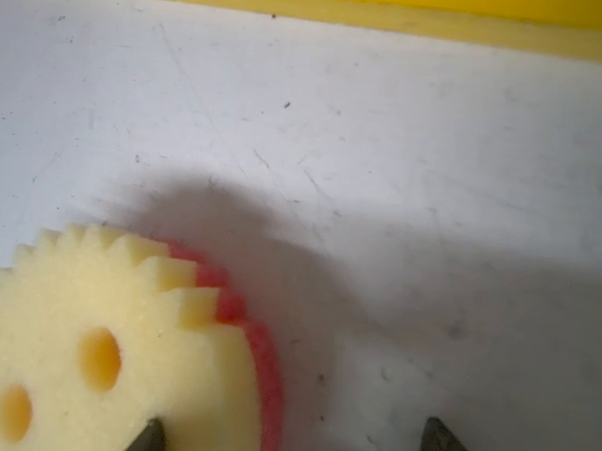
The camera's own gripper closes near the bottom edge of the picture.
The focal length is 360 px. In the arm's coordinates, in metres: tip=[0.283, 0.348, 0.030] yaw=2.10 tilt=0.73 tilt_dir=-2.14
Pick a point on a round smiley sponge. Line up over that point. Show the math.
Round smiley sponge: at (109, 335)
Going straight down, the gripper lands at: (314, 415)
Offset right in the image: about -0.054 m
Offset up in the image: about 0.023 m
Image right, in the arm's axes = (cos(yaw), sin(yaw)) = (cos(2.10), sin(2.10)) = (-0.505, 0.863)
Image up, in the arm's axes = (-sin(yaw), cos(yaw)) = (-0.863, -0.505)
Move = offset right * image right + offset up * image up = -0.054 * (-0.505, 0.863) + 0.023 * (-0.863, -0.505) = (0.007, -0.058) m
Goal = tip + move = (0.283, 0.348) + (0.007, -0.058) = (0.290, 0.290) m
Length of the move = sqrt(0.007^2 + (-0.058)^2) = 0.058 m
Lined up before the move (within 0.02 m)? 0.058 >= 0.02, so no
